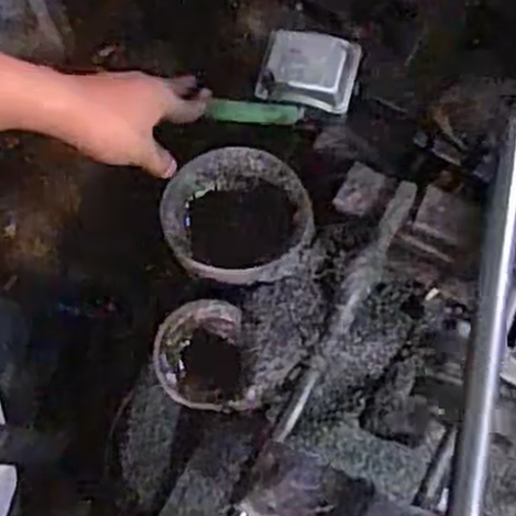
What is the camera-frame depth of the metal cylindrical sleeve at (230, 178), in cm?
69.7
